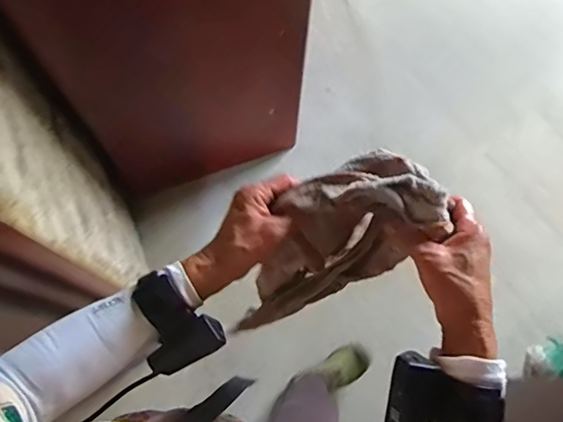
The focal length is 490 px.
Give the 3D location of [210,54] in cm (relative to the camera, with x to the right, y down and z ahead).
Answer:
(-15.7, -34.8, 108.8)

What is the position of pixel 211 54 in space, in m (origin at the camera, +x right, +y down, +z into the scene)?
(-0.155, -0.348, 1.088)

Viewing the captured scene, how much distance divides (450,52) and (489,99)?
0.745 ft

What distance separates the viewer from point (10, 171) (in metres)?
0.649

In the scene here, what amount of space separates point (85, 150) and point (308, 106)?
0.808 meters

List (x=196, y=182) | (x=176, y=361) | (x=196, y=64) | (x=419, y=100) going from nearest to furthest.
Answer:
1. (x=176, y=361)
2. (x=196, y=64)
3. (x=196, y=182)
4. (x=419, y=100)

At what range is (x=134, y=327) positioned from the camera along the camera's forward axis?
1.480 ft

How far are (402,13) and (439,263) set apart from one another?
1605 mm

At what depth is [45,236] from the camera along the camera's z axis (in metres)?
0.701

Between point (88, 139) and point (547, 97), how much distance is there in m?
1.460

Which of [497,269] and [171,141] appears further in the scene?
[497,269]

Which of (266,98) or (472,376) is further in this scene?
(266,98)

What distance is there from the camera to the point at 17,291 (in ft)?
1.606

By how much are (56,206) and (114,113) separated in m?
0.401

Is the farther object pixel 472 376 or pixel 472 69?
pixel 472 69

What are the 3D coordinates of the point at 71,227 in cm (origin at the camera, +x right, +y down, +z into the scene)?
(-35.7, 2.8, 83.5)

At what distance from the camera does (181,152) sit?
133.0 centimetres

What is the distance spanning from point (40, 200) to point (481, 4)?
1.703 metres

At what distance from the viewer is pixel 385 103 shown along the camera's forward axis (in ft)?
5.694

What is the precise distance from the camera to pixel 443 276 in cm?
42.7

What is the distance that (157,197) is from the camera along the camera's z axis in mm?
1410

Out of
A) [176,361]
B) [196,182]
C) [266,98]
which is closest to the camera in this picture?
[176,361]

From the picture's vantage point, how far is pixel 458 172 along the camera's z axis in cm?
163.8
